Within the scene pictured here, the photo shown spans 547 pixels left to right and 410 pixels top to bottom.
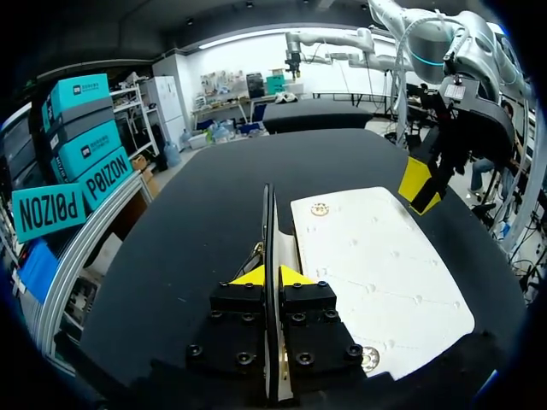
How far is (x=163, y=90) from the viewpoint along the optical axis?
308.1 cm

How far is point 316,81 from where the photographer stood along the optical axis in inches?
150.88

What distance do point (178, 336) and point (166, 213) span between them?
0.26 meters

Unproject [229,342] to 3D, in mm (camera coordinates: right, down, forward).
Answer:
(-17, 54, 54)

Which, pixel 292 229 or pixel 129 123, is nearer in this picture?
pixel 292 229

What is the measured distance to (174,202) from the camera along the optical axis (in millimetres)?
366

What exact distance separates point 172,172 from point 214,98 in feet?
8.86

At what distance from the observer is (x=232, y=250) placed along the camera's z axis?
23.8cm

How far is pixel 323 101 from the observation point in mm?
1608

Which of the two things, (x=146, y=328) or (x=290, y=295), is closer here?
(x=290, y=295)

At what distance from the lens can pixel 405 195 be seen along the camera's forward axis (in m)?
0.16

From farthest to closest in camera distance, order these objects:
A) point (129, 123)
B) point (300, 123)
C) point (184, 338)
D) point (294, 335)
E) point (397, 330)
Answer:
point (129, 123), point (300, 123), point (184, 338), point (397, 330), point (294, 335)

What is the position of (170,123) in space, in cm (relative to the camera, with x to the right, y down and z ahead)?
(-242.5, -189.1, 348.0)

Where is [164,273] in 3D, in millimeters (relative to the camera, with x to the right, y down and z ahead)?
(-155, 101, 211)

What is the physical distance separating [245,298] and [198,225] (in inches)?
9.53

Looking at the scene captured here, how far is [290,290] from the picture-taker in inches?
3.30

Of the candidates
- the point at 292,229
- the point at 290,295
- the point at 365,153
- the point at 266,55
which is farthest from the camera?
the point at 266,55

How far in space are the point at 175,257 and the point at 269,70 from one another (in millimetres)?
5200

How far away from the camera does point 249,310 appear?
75 mm

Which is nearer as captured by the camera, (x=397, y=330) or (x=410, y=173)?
(x=397, y=330)

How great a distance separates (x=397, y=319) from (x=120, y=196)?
0.95m

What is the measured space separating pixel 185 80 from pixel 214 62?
99.0cm

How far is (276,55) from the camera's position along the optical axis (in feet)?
12.00
